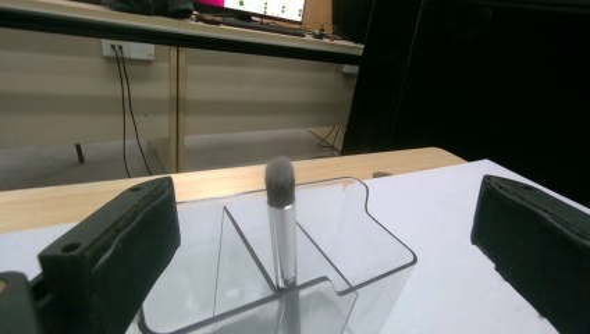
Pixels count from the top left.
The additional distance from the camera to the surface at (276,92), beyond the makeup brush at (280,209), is 158.6 cm.
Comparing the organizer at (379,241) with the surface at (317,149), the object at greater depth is the surface at (317,149).
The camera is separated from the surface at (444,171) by 49.5 cm.
